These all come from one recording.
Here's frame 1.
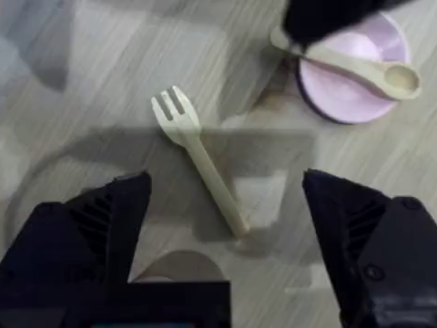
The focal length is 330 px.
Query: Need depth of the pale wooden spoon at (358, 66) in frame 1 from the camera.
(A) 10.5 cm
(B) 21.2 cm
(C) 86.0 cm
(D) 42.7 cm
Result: B
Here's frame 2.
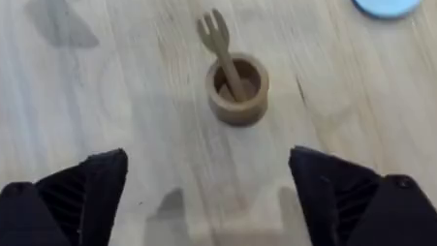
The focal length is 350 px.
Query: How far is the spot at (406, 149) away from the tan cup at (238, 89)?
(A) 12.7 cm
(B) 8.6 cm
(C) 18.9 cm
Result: C
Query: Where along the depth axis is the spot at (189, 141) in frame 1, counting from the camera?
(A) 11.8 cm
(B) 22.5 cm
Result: B
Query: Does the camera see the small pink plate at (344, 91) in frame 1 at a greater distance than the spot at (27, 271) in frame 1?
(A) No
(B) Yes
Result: B
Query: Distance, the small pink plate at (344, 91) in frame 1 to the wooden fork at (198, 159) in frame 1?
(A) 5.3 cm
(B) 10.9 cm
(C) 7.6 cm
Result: B
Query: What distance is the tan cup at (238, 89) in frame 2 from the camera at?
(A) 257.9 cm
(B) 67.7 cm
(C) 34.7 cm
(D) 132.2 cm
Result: C
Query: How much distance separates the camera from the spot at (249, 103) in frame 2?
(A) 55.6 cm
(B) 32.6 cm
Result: B
